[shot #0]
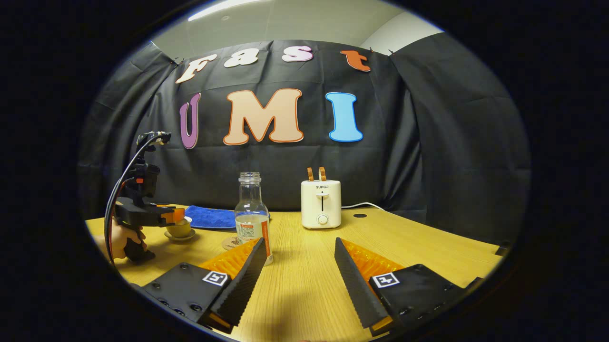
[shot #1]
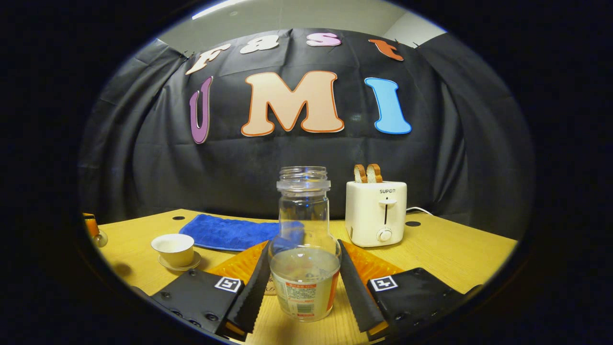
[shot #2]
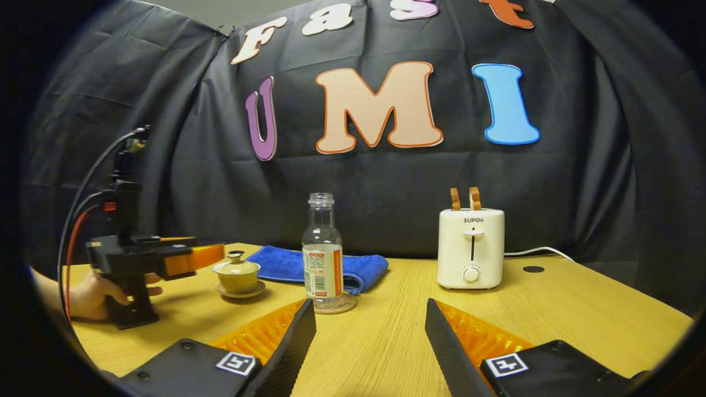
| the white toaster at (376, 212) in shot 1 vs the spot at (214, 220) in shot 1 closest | The white toaster at (376, 212) in shot 1. |
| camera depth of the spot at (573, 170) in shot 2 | 0.461 m. |
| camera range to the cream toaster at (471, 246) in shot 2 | 0.384 m. |
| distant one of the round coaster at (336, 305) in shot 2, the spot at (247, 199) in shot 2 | The spot at (247, 199) in shot 2. |
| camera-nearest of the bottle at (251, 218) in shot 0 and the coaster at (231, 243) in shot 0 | The bottle. |
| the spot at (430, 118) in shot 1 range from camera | 0.481 m. |
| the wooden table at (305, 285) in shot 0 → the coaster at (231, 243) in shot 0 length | 0.235 m. |
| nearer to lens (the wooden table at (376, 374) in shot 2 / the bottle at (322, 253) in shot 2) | The wooden table. |
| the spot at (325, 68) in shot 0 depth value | 0.688 m. |
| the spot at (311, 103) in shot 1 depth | 0.508 m. |
